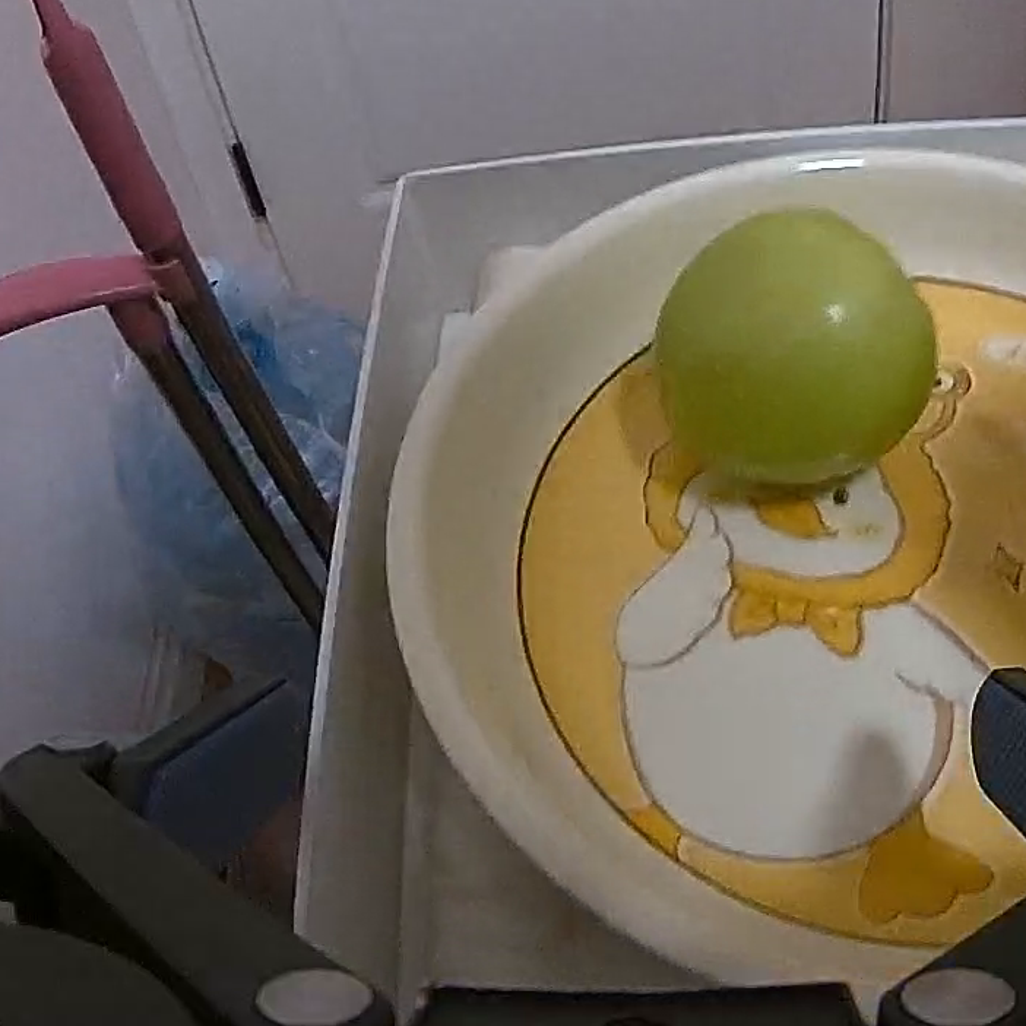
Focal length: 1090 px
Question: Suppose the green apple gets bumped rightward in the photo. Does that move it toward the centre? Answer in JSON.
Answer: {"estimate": "no"}

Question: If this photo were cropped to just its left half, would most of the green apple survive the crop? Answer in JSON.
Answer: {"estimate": "no"}

